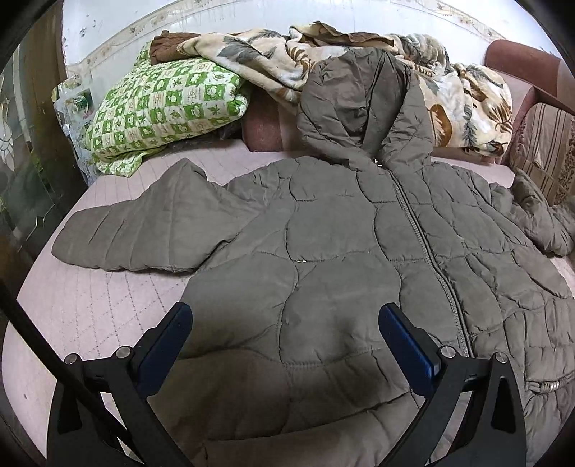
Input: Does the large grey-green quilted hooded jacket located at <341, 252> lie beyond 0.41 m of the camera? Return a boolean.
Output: false
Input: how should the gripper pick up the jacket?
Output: pinch a fold of fabric gently
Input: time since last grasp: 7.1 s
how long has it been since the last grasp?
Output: it's been 7.1 s since the last grasp.
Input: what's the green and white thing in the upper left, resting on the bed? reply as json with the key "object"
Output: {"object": "patterned pillow"}
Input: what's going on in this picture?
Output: a dark grey hooded jacket is spread out on a bed, with a green and white patterned pillow and a camouflage-print fabric behind it and two black gripper fingers in the foreground.
